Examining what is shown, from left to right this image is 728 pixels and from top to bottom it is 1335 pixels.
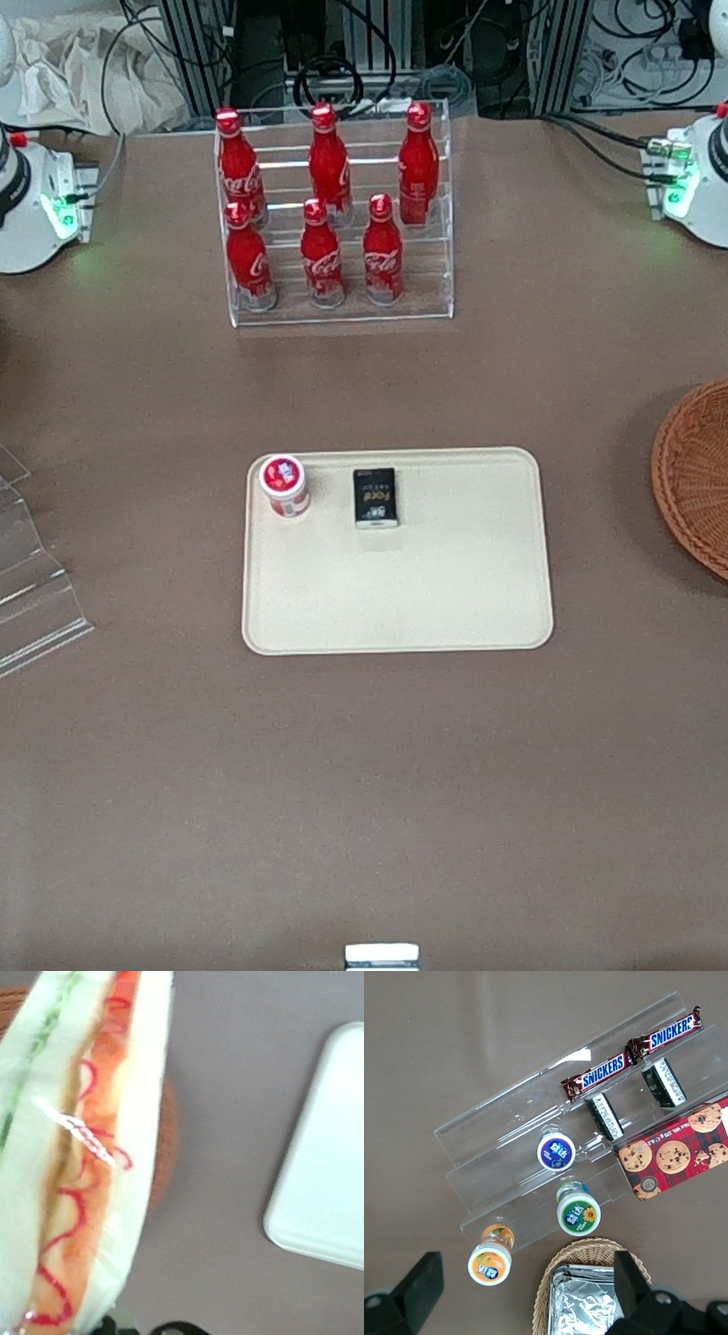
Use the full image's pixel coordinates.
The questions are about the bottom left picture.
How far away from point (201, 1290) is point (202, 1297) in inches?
0.42

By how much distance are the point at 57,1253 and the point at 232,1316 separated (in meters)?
0.555

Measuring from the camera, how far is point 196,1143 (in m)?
0.566

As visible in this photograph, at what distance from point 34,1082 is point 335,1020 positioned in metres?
0.468

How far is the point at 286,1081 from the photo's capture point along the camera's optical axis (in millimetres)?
556

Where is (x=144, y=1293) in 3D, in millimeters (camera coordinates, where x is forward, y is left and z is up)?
(616, 48, -173)

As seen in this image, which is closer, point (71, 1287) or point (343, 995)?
point (71, 1287)

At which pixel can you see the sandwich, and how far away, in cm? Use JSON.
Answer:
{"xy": [63, 1165], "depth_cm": 12.8}

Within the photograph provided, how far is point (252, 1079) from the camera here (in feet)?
1.807

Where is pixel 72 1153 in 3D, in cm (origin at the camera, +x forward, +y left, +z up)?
(13.0, 3.0, 0.0)

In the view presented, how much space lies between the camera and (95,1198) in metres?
0.127

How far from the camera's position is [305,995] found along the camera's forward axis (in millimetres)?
530

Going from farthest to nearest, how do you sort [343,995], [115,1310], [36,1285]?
[115,1310]
[343,995]
[36,1285]

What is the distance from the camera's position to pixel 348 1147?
584 mm

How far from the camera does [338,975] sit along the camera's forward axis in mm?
528

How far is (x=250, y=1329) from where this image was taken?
25.37 inches

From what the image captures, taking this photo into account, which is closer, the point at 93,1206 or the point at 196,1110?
the point at 93,1206

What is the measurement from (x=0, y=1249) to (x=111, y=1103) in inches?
1.98
